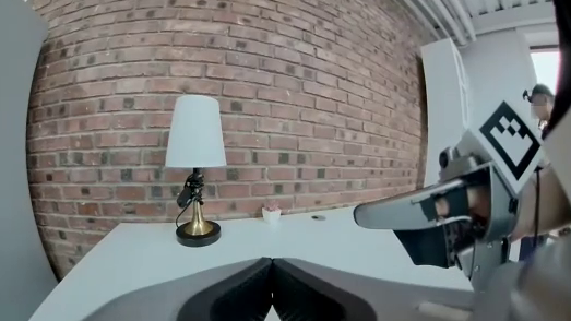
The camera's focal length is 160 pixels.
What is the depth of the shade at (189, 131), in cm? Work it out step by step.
True size: about 12.5 cm
Opposite edges: (170, 131), (222, 131)
Size in the image = 222 - 170 = 52 px
Depth = focal length * true size / size in the image = 160 * 12.5 / 52 = 38.5 cm
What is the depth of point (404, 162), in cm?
94.1
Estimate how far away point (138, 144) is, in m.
0.442
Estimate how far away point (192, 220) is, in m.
0.438
